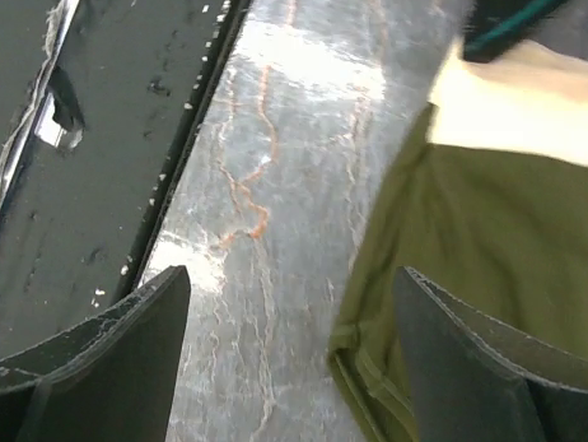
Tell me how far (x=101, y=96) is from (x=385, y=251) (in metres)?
0.139

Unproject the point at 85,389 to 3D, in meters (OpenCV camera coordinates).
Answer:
(-0.032, 0.026, 0.078)

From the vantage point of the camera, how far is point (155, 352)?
0.115 metres

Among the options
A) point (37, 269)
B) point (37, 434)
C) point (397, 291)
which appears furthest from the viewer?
point (37, 269)

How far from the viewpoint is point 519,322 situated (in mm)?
203

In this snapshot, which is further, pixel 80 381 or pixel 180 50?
pixel 180 50

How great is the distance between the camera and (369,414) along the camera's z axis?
8.53 inches

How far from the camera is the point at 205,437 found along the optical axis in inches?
8.69

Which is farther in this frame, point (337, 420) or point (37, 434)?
point (337, 420)

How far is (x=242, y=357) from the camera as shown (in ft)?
0.719

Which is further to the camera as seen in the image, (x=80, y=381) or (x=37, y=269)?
(x=37, y=269)

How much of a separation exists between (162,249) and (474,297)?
134 millimetres

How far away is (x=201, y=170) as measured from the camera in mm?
217

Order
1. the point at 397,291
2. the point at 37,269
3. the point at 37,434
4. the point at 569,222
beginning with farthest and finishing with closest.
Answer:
the point at 37,269, the point at 569,222, the point at 397,291, the point at 37,434

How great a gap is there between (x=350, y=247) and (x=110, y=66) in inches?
5.13

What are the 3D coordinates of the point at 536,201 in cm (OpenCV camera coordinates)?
(9.7, -0.8, 19.7)

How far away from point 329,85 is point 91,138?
10.6 cm

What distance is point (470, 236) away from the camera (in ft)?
0.667

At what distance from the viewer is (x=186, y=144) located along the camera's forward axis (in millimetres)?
217

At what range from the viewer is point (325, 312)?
21.8 centimetres

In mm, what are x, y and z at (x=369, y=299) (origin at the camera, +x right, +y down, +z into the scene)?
(32, 33, 209)
